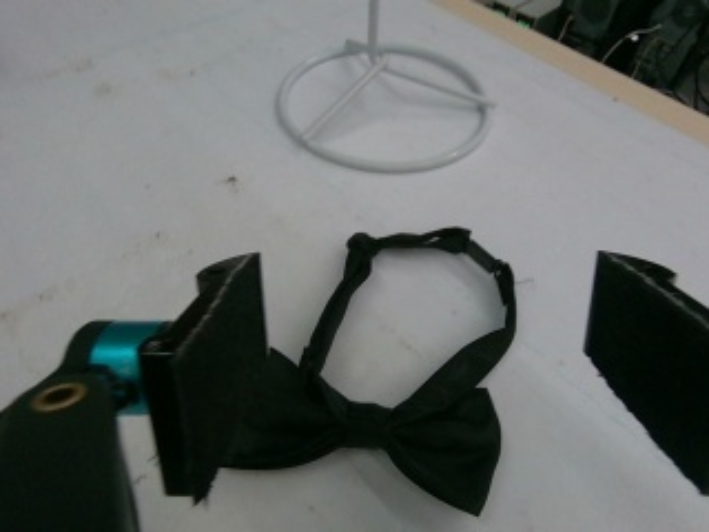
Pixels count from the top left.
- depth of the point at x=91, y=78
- 32.7 centimetres
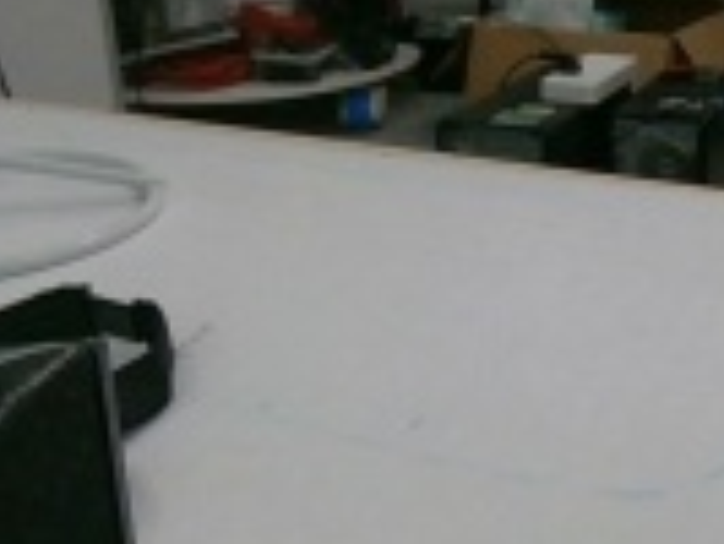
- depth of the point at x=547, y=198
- 42.5 centimetres
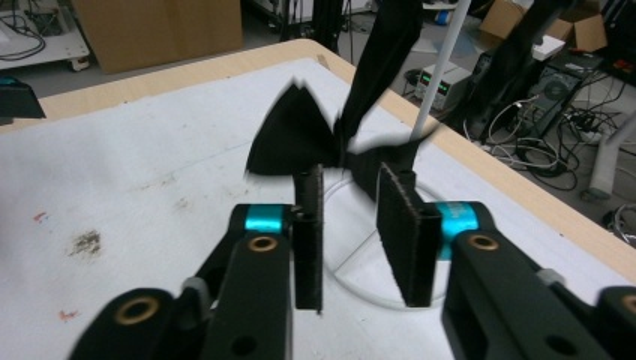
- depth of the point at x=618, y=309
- 5.3 centimetres
